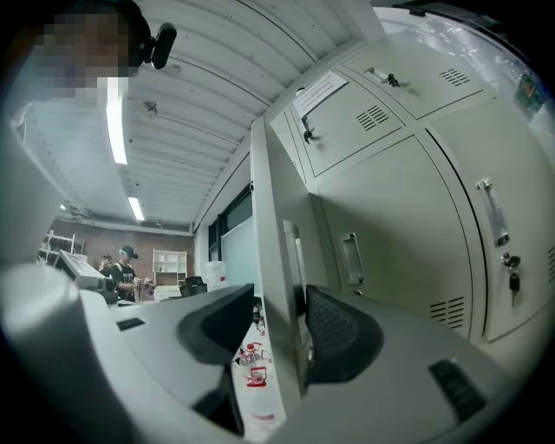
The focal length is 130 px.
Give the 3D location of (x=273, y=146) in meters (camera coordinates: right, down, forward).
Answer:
(-0.006, -0.084, 0.136)

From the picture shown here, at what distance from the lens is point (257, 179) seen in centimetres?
11.7

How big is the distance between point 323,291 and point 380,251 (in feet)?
0.684

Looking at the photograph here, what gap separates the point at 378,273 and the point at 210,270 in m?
1.750

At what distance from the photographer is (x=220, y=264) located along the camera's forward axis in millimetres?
1592

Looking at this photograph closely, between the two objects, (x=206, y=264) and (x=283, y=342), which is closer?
(x=283, y=342)

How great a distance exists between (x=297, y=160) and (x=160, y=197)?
350.5 centimetres

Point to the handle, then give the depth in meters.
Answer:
(294, 261), 0.107 meters

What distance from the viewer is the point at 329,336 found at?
6.3 centimetres

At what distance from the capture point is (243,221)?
95.06 inches

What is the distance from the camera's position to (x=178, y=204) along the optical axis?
288.7cm

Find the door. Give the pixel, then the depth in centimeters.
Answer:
(273, 209), 10.6 centimeters

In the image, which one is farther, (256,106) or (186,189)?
(186,189)

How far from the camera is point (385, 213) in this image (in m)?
0.215

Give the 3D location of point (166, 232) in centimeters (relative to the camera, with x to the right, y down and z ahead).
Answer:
(-378.8, 37.7, 358.9)

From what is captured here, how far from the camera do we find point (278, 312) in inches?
3.44

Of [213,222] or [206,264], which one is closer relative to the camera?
[206,264]

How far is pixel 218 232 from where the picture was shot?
3.065m

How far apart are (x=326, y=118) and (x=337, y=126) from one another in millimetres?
63
